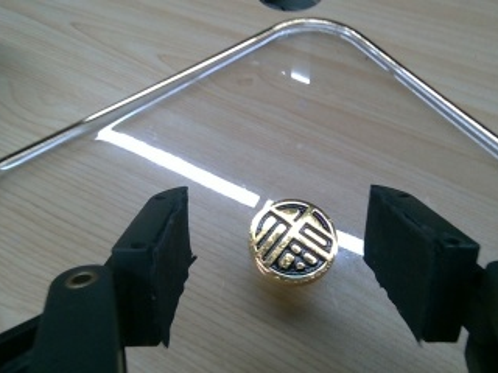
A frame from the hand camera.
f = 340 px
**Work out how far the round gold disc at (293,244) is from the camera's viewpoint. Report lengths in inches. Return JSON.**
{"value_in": 4.9}

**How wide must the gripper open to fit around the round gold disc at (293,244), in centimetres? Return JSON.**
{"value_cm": 3.2}

